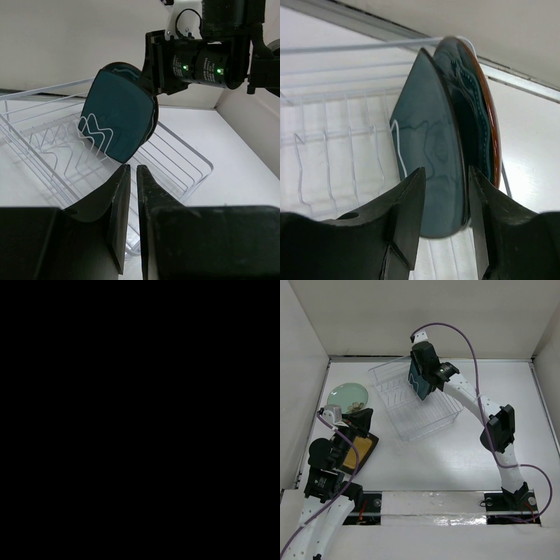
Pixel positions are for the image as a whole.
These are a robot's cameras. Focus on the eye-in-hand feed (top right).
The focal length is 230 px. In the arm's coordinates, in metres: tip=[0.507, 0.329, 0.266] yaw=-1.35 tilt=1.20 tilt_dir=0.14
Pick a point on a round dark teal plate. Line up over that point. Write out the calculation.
Round dark teal plate: at (474, 110)
Going straight down, the gripper lands at: (434, 185)
Offset right in the picture ≈ 0.027 m
Offset up in the picture ≈ 0.056 m
Picture right, in the arm's axes = (cos(yaw), sin(yaw)) = (cos(-1.35), sin(-1.35)) = (0.219, -0.976)
Picture up, in the arm's axes = (-sin(yaw), cos(yaw)) = (0.976, 0.219)
Move = offset right * picture right + offset up * picture up = 0.027 * (0.219, -0.976) + 0.056 * (0.976, 0.219) = (0.061, -0.014) m
Target = tip + move = (0.507, 0.329) + (0.061, -0.014) = (0.568, 0.315) m
Distance to move = sqrt(0.061^2 + (-0.014)^2) = 0.063 m
Already lined up (within 0.02 m)? 0.063 >= 0.02, so no
